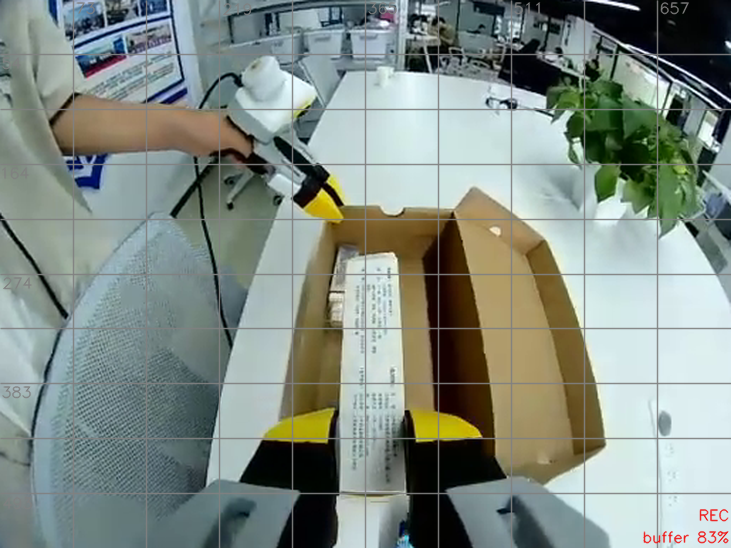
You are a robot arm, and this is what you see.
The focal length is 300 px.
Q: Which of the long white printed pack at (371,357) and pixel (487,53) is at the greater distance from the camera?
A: Pixel (487,53).
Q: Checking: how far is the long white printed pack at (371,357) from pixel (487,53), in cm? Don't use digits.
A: Six hundred forty-seven centimetres.
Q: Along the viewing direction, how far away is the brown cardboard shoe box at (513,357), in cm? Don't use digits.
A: Twenty-five centimetres.
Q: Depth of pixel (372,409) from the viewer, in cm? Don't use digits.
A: Eleven centimetres.
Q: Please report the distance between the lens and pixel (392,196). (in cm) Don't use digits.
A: Fifty-two centimetres.
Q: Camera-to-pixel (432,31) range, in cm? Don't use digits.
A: Three hundred ninety-six centimetres.
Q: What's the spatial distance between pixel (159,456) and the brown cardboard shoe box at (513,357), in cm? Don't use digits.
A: Thirty-seven centimetres.
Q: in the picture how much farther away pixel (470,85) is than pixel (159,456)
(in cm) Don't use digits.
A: Ninety-five centimetres.
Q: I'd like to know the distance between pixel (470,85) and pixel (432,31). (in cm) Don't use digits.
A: Four hundred forty-eight centimetres.
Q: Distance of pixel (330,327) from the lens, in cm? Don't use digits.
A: Thirty-five centimetres.
